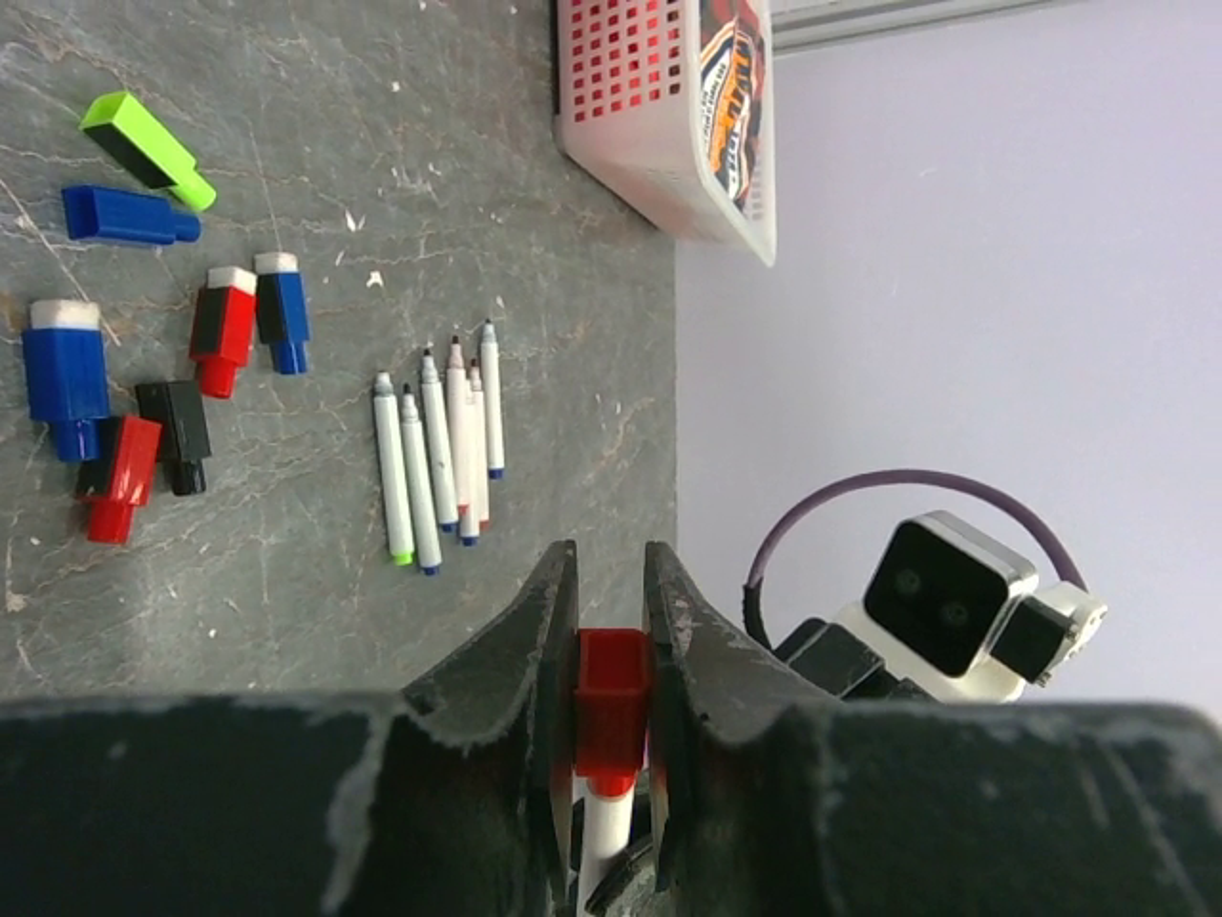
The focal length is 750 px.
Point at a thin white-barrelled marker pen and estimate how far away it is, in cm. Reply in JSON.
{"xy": [430, 383], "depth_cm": 34.2}
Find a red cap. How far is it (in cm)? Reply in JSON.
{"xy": [107, 516], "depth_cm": 19.3}
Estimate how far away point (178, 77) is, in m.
0.224
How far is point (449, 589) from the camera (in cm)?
36.6
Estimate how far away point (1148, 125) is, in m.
0.673
